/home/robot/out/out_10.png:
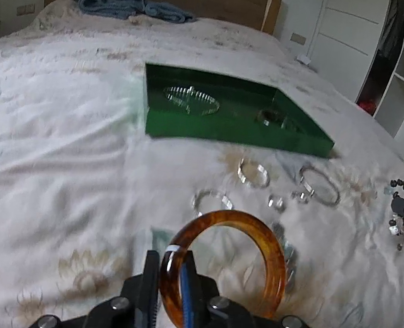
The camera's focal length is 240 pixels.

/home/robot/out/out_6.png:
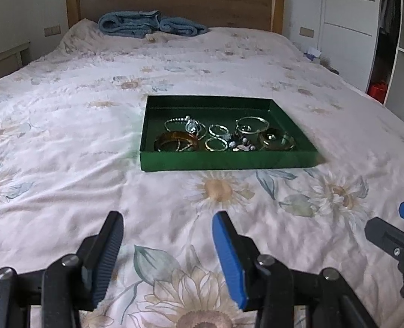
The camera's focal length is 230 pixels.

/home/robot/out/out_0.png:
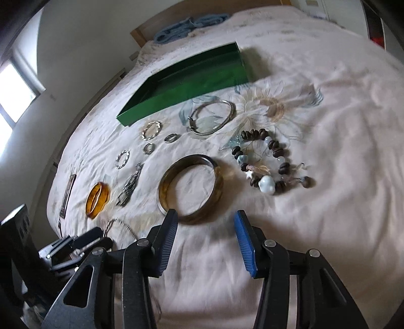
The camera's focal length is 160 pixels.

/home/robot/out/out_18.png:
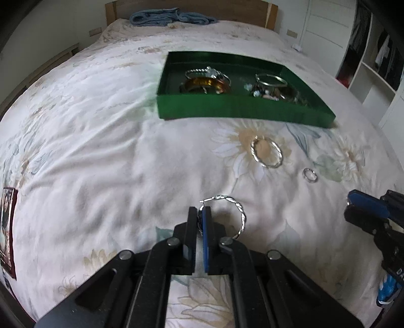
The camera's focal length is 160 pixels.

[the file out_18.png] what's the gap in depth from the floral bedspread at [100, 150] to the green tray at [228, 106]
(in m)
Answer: 0.026 m
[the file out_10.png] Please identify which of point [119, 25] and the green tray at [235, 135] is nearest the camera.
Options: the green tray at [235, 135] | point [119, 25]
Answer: the green tray at [235, 135]
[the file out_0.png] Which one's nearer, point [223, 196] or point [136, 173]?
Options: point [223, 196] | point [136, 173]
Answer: point [223, 196]
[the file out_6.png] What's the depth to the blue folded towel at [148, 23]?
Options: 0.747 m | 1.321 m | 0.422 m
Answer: 1.321 m
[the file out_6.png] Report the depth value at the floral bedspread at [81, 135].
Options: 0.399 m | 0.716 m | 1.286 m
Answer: 0.399 m
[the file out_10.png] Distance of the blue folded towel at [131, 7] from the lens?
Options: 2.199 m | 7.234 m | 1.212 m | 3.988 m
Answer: 1.212 m
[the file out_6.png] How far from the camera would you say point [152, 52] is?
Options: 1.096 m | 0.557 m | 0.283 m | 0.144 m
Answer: 1.096 m
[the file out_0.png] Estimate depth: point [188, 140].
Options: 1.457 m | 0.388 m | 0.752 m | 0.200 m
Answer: 0.200 m
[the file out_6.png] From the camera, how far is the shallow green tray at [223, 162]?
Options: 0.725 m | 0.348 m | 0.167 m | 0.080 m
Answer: 0.348 m
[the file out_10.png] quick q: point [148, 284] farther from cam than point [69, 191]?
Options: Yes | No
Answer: No
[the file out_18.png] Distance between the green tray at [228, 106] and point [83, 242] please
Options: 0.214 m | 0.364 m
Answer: 0.214 m
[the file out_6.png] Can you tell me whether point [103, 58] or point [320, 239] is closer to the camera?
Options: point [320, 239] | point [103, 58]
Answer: point [320, 239]
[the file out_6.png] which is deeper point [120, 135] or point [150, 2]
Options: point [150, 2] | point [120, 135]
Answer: point [150, 2]
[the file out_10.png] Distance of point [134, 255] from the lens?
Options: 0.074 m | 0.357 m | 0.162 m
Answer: 0.162 m
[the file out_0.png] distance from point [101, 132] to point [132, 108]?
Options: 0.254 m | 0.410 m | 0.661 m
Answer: 0.254 m
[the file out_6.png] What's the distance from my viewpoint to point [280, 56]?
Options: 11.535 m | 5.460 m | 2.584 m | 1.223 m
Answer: 1.223 m
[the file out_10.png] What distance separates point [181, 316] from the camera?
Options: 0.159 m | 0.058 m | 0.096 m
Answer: 0.096 m
